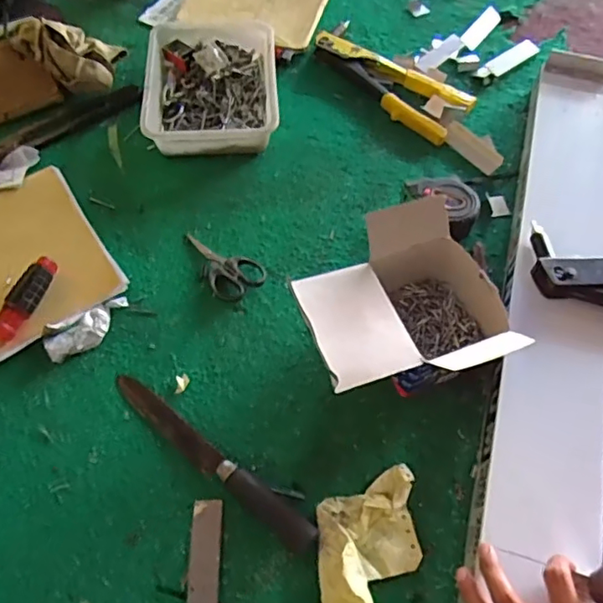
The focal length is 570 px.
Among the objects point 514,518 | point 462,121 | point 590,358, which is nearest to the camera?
point 514,518

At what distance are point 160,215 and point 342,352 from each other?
31.8cm

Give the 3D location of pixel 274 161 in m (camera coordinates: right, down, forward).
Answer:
(-0.036, -0.184, 0.745)

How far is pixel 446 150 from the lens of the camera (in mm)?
764

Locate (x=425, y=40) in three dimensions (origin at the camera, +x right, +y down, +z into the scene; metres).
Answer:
(0.188, -0.395, 0.862)

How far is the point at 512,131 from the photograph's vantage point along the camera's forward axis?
793mm

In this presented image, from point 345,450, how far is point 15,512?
31.2 cm

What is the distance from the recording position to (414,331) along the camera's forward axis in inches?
24.20

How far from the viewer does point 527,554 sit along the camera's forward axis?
481 millimetres

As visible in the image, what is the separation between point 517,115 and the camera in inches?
31.76

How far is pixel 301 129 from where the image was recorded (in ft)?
2.567

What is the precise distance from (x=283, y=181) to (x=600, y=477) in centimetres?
47.8

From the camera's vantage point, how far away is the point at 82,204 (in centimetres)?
70.2

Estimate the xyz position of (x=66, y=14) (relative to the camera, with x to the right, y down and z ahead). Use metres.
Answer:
(-0.366, -0.447, 0.886)

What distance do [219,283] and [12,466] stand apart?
27.2 cm

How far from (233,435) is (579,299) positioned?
0.383 m

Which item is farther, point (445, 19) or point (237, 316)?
point (445, 19)

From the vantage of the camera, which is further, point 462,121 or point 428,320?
point 462,121

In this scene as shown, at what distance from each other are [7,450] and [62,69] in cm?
49.2

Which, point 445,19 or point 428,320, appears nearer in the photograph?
point 428,320

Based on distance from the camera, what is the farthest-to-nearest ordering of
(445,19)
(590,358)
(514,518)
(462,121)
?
(445,19)
(462,121)
(590,358)
(514,518)

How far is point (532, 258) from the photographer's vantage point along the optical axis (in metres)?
0.629

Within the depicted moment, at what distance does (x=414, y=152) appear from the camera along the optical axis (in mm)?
762
